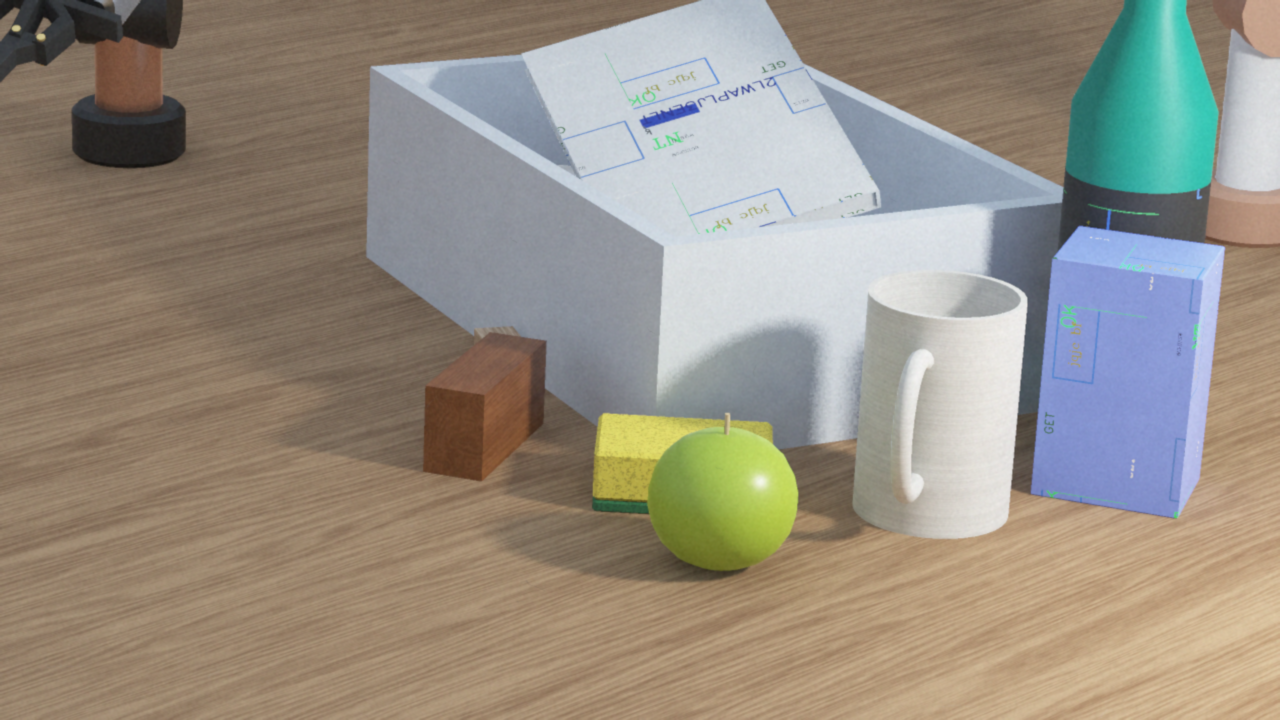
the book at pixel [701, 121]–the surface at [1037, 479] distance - 1.0 feet
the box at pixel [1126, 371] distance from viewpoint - 5.4 feet
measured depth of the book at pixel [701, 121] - 6.1 feet
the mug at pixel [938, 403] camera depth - 5.3 feet
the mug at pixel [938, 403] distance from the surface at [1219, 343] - 1.3 feet
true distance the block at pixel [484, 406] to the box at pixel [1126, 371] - 1.1 feet
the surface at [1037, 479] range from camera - 5.5 feet
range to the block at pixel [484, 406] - 5.4 feet
